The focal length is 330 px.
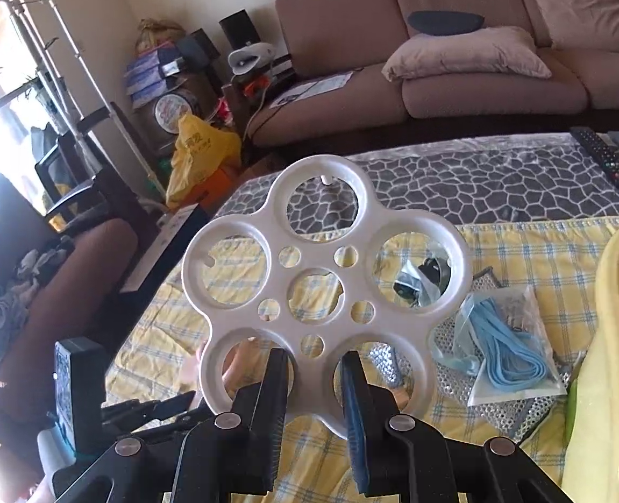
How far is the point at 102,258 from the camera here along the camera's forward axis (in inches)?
34.33

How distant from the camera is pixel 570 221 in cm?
31.8

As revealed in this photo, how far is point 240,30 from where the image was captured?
4.882 feet

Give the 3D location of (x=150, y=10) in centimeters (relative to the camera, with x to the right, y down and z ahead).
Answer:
(-105.0, -162.7, 158.7)

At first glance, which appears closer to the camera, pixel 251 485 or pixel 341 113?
pixel 251 485

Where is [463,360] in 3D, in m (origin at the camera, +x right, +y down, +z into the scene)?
(0.130, 0.089, 0.246)

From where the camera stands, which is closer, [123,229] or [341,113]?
[123,229]

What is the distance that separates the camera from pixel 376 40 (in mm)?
1295

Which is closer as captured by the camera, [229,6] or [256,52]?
[256,52]

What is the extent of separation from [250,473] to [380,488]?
3.0 centimetres

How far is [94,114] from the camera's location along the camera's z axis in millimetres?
1105

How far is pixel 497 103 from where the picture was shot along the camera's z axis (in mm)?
807

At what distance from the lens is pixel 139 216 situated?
100.9 centimetres

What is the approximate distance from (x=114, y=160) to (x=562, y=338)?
1.970 m

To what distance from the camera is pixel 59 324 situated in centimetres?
71.1

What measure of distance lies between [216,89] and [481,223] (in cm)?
180.5

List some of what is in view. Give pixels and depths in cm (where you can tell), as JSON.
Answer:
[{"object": "pink fan", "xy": [240, 367]}, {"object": "bagged blue cord", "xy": [508, 345]}, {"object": "white flower-shaped holder", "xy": [317, 253], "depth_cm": 12.8}, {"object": "brown sofa", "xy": [495, 98], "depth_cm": 79.9}]

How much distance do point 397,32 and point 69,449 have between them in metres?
1.679
